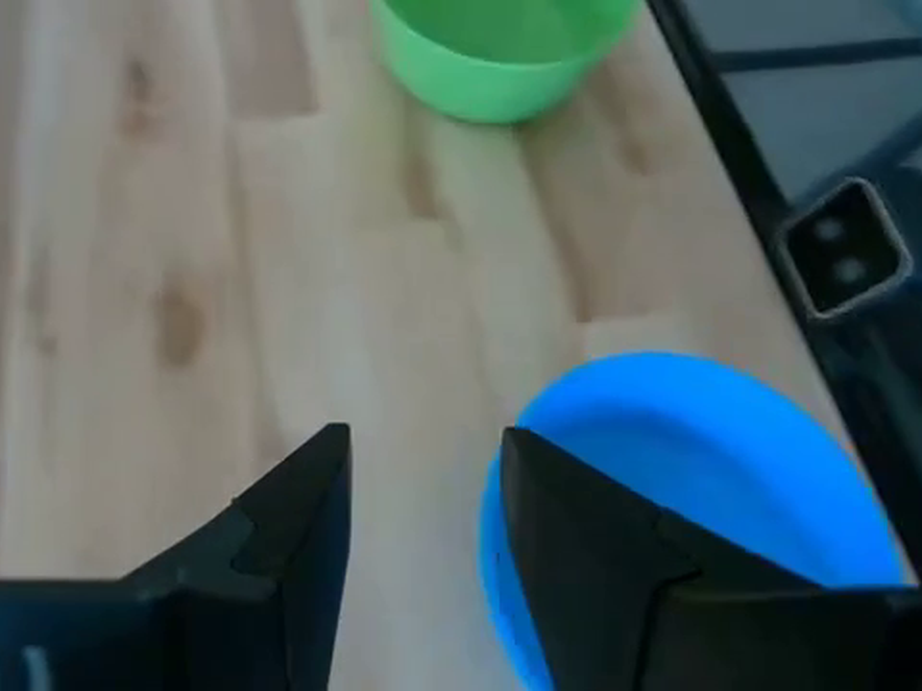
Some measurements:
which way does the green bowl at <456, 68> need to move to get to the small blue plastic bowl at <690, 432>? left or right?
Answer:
Right
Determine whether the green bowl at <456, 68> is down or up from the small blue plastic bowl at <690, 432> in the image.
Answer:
Up
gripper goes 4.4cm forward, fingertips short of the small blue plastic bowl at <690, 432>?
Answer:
Yes
